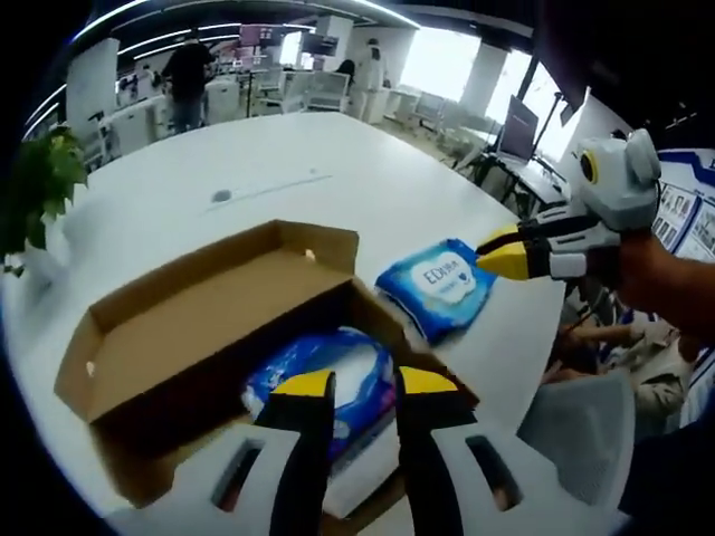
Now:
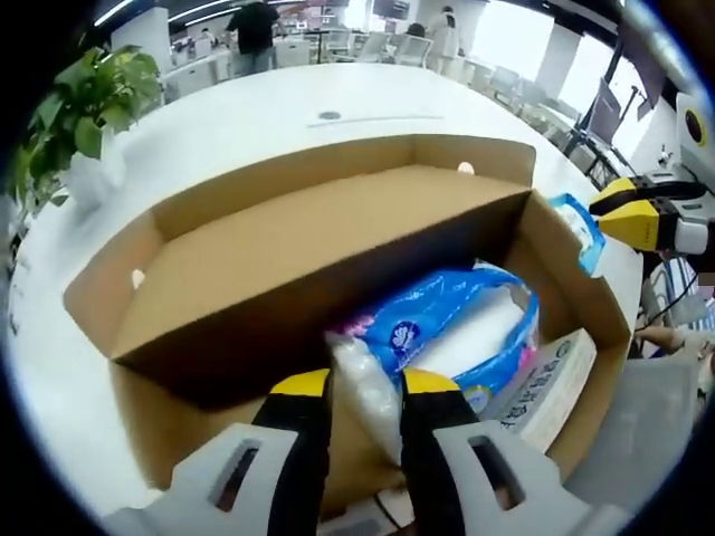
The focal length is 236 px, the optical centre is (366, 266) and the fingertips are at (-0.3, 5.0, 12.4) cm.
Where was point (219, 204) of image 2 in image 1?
[135, 304]
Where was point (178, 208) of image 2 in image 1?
[108, 309]
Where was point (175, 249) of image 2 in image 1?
[112, 341]
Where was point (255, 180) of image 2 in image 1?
[157, 282]
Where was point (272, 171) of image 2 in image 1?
[166, 275]
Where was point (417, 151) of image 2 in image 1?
[281, 235]
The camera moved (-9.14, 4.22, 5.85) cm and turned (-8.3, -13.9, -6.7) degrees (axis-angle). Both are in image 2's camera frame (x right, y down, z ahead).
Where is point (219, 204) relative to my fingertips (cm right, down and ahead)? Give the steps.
In image 1: (135, 304)
Lens distortion: too large to triangulate
Estimated depth ≈ 18.2 cm
Right of the camera ≈ -13.6 cm
Down from the camera ≈ -5.6 cm
Offset = (right, down, depth) - fingertips = (-13.6, -5.6, 18.2) - (-0.3, 5.0, 12.4) = (-13.3, -10.6, 5.8) cm
If I closed now, would that point be between the fingertips? no
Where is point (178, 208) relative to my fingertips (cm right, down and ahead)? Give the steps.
In image 1: (108, 309)
Lens distortion: too large to triangulate
Estimated depth ≈ 16.1 cm
Right of the camera ≈ -17.3 cm
Down from the camera ≈ -5.3 cm
Offset = (right, down, depth) - fingertips = (-17.3, -5.3, 16.1) - (-0.3, 5.0, 12.4) = (-17.0, -10.3, 3.7) cm
If I closed now, would that point be between the fingertips? no
